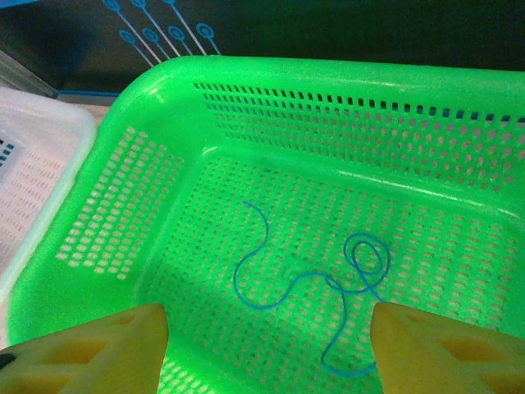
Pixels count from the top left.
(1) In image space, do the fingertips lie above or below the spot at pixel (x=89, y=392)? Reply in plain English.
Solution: The fingertips appear above the spot at pixel (x=89, y=392) in the 2D image.
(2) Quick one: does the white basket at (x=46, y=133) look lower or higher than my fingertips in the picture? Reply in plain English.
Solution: The white basket at (x=46, y=133) is higher in the picture.
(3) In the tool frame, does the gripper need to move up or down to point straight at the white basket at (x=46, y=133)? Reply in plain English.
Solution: The gripper should go down.
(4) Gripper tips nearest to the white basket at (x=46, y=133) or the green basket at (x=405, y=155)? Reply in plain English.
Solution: The closer one is the green basket.
